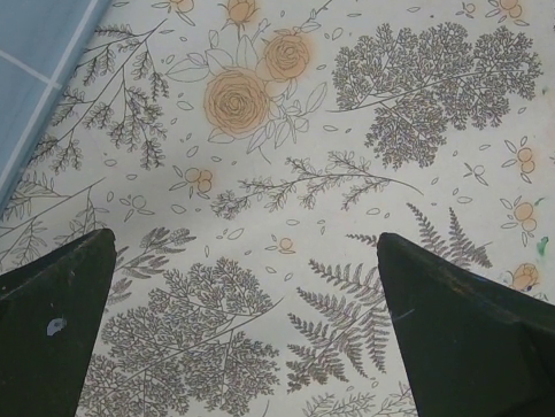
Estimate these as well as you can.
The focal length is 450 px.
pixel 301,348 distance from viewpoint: 298 mm.
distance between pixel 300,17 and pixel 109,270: 193 mm.
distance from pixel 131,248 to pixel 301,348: 127 mm.
